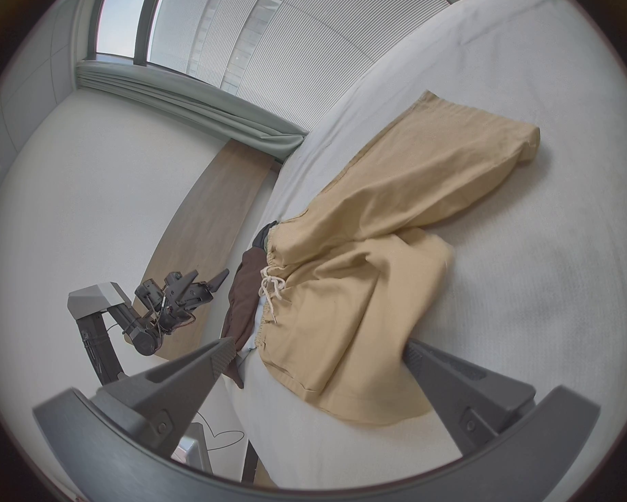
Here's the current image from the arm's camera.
1. What's the range from the camera to pixel <300, 304>? Reply in plain English.
Pixel <300, 304> lies at roughly 28.6 centimeters from the camera.
2. What's the range from the camera to pixel <231, 137>? Reply in plain English.
Pixel <231, 137> lies at roughly 105.0 centimeters from the camera.
3. What's the range from the camera to pixel <449, 110>? Reply in plain English.
Pixel <449, 110> lies at roughly 14.8 centimeters from the camera.
4. What's the range from the camera to pixel <246, 157>? Reply in plain English.
Pixel <246, 157> lies at roughly 116.4 centimeters from the camera.
5. What's the range from the camera to pixel <286, 266>? Reply in plain English.
Pixel <286, 266> lies at roughly 33.0 centimeters from the camera.
6. What's the range from the camera to pixel <449, 188>? Reply in plain English.
Pixel <449, 188> lies at roughly 11.1 centimeters from the camera.
7. How far is pixel <231, 137> from pixel <300, 304>? Reply in plain English.
Measured point to point, pixel <231, 137> and pixel <300, 304> are 129.2 centimeters apart.
8. Pixel <239, 168> — depth? Reply in plain English.
The depth of pixel <239, 168> is 111.7 centimeters.
